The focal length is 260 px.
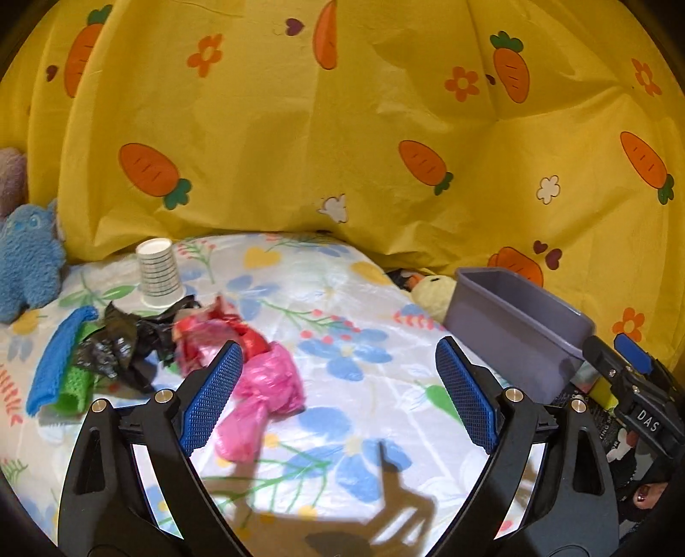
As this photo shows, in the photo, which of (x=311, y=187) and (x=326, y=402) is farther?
(x=311, y=187)

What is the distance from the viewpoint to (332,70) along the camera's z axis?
300 millimetres

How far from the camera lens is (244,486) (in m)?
0.13

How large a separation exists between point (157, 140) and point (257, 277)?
0.31 meters

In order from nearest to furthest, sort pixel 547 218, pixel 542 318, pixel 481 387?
pixel 481 387, pixel 542 318, pixel 547 218

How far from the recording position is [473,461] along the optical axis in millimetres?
166

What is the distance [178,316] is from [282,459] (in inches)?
5.91

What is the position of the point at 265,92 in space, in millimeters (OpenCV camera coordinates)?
(-108, -265, 304)

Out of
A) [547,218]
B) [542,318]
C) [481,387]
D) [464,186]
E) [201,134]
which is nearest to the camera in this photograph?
[481,387]

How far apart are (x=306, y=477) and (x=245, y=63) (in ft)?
1.64

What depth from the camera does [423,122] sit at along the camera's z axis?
0.48 m

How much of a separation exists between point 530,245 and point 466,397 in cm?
54.7

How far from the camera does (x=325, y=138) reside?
0.36 metres

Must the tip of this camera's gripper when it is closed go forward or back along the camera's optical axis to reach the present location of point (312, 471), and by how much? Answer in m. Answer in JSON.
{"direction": "forward", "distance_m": 0.026}

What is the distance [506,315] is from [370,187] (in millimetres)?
362

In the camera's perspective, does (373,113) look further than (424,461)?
Yes

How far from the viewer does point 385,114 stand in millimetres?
462

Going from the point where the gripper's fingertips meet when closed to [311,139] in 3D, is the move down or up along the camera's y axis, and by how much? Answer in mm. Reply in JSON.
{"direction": "up", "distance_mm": 236}

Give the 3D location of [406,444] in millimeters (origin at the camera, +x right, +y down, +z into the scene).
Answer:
(59, 150, 187)

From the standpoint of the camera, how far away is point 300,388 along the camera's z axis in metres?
0.20

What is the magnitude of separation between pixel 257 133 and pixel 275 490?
43.2cm

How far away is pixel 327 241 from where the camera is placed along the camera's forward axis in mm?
504

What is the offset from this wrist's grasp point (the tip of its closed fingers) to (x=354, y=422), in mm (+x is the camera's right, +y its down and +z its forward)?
(14, 98, 74)

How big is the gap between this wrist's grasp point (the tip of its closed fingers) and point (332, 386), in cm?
13.1

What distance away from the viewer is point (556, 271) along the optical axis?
1.426ft

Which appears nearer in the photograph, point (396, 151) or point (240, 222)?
point (240, 222)

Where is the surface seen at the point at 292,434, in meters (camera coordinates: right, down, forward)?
(-0.039, 0.134, 0.185)
